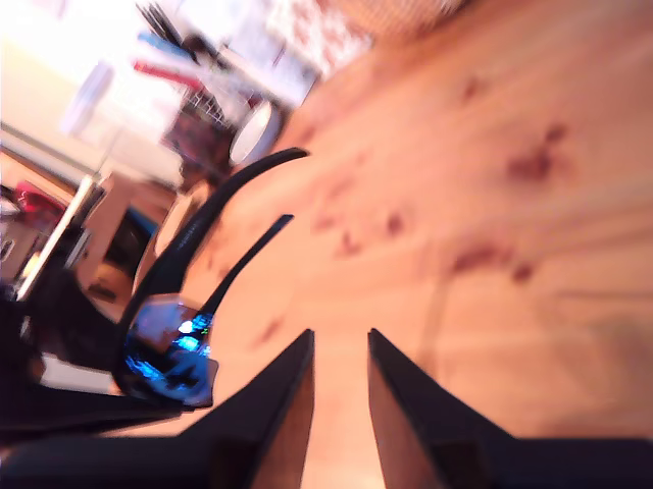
Operator: Looking at this photo, what's the depth of the spot at pixel [182, 43], in inches?
Robot: 31.1 inches
Operator: I wonder if the spot at pixel [358, 224] is further away from the camera than the spot at pixel [378, 23]. True or false?
Robot: False
Operator: Checking: how far is the spot at pixel [330, 335] from my camera right now, in inches?
Robot: 16.4 inches
Operator: how far away is the spot at pixel [384, 294] from the spot at pixel [358, 224]
Answer in inches.
Robot: 4.1 inches
Operator: I'd like the distance from the camera to the spot at pixel [317, 391]. Answer in inches.
Robot: 15.5 inches
Operator: In this picture, how far from the camera is the spot at pixel [495, 69], in inches?
Robot: 16.1 inches
Operator: How distant is the spot at pixel [495, 69] from the spot at pixel [317, 391], in inches?
Robot: 12.6 inches
